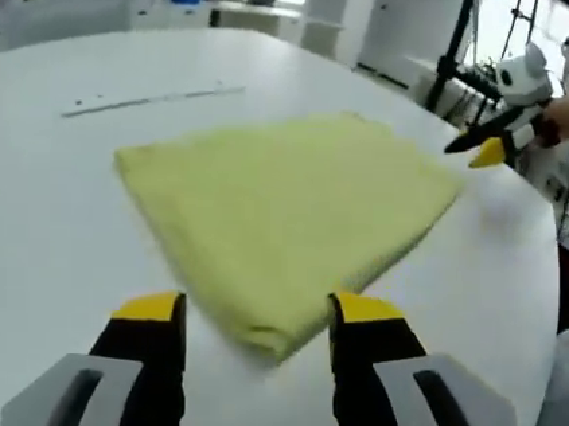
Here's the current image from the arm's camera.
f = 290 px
The range from the camera to the point at (315, 405) is 13 centimeters.
The estimated depth of the point at (384, 50) from the camera is 415 centimeters.
The actual distance between the point at (174, 147) and the point at (339, 104) is close to 33 centimeters.
The point at (78, 143) appears at a camera distance of 24 centimeters.
The camera is separated from the point at (174, 147) by 27 centimeters.
Looking through the camera, the point at (339, 104) is about 49 centimeters away.
